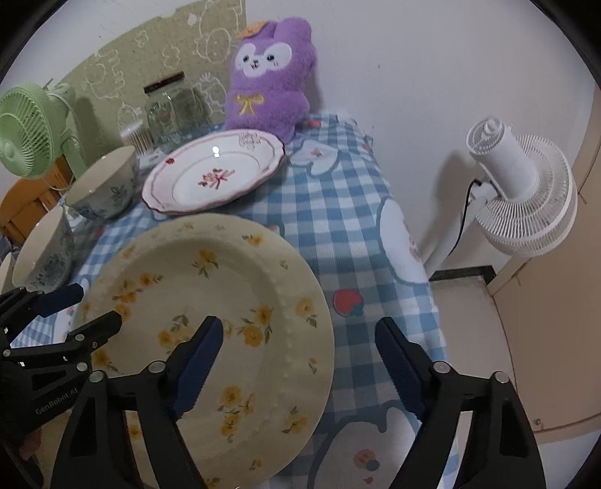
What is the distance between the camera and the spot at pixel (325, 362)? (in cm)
Close to 11.1 centimetres.
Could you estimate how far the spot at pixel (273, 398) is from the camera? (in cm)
Somewhere near 10.4 centimetres.
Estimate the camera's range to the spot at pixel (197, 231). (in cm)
I'd estimate 17.0 centimetres.
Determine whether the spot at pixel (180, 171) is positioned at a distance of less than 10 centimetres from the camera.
Nope.
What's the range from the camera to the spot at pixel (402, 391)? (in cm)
Depth: 7.4 centimetres.
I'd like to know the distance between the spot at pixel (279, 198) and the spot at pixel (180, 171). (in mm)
My estimate is 153 millimetres.
